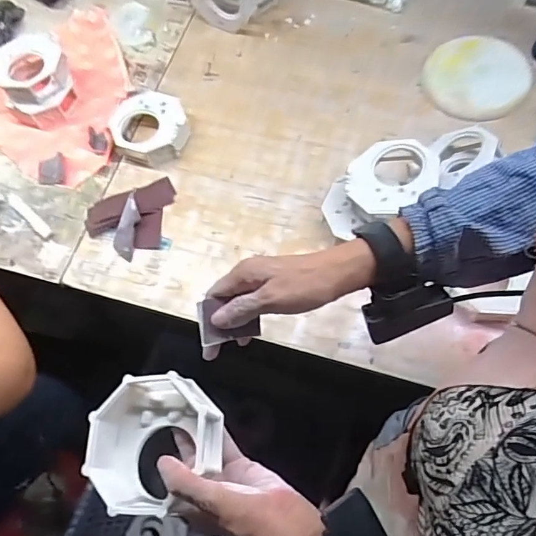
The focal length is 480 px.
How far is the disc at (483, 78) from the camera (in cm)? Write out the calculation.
Edge pixels: (420, 79), (532, 79)
Actual size ≈ 18.7 cm
Size in pixels = 532 − 420 = 112 px
Distance from the camera = focal length × actual size ÷ size in pixels = 480 × 18.7 ÷ 112 = 80.1 cm
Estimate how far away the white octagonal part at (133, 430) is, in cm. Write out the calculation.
Edge pixels: (159, 374), (160, 518)
Actual size ≈ 12.6 cm
Size in pixels = √((160 − 159)² + (518 − 374)²) = 144 px
Distance from the camera = focal length × actual size ÷ size in pixels = 480 × 12.6 ÷ 144 = 42.0 cm
